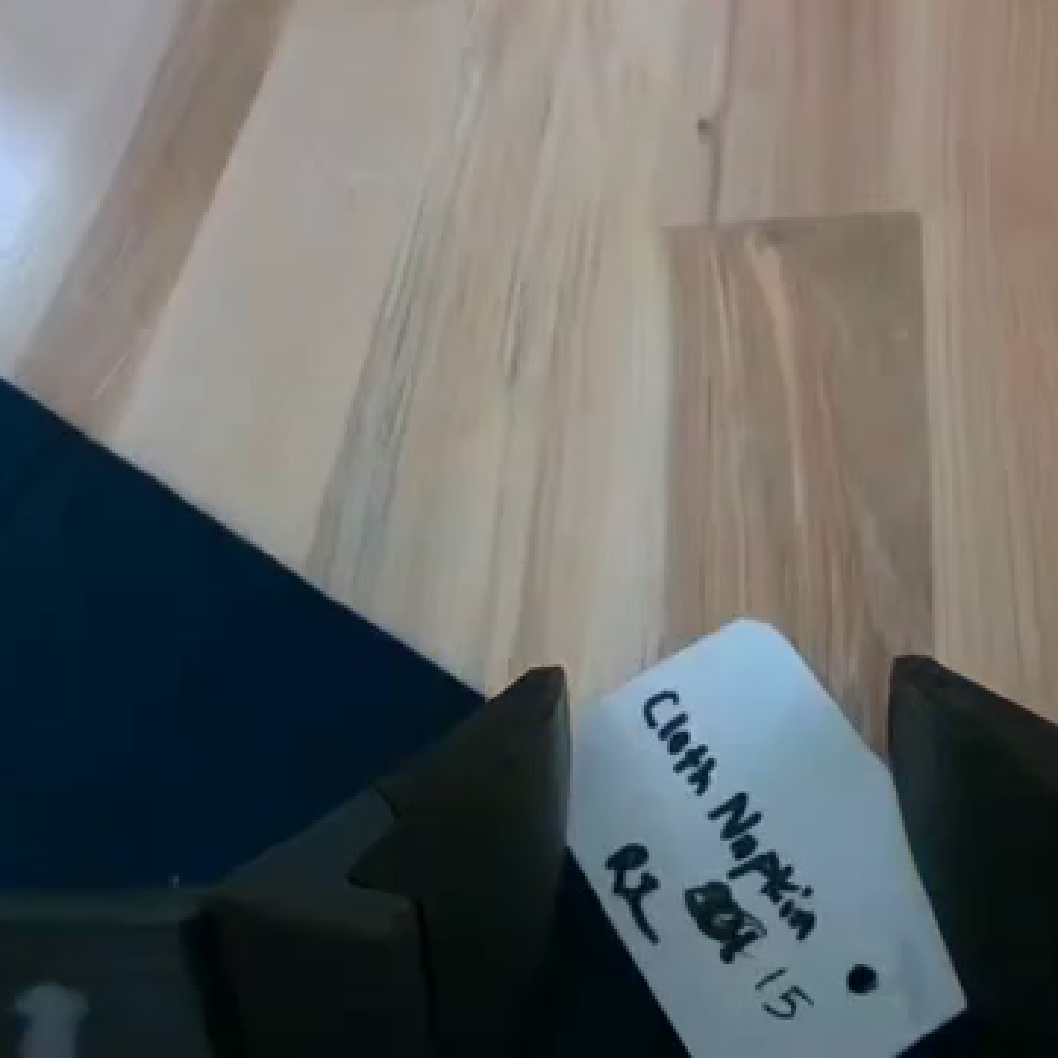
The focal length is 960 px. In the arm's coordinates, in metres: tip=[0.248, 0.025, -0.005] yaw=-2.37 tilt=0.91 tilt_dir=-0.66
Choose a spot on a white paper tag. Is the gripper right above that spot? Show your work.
White paper tag: at (756, 853)
Going straight down, the gripper lands at: (727, 715)
Offset right in the image ≈ 0.002 m
Offset up in the image ≈ -0.016 m
Image right, in the arm's axes = (cos(yaw), sin(yaw)) = (cos(-2.37), sin(-2.37)) = (-0.717, -0.697)
Image up, in the arm's axes = (-sin(yaw), cos(yaw)) = (0.697, -0.717)
Move = offset right * image right + offset up * image up = 0.002 * (-0.717, -0.697) + (-0.016) * (0.697, -0.717) = (-0.013, 0.010) m
Goal = tip + move = (0.248, 0.025) + (-0.013, 0.010) = (0.235, 0.035) m
Distance to move = sqrt((-0.013)^2 + 0.010^2) = 0.016 m
Lined up (within 0.02 m)? 0.016 < 0.02, so yes
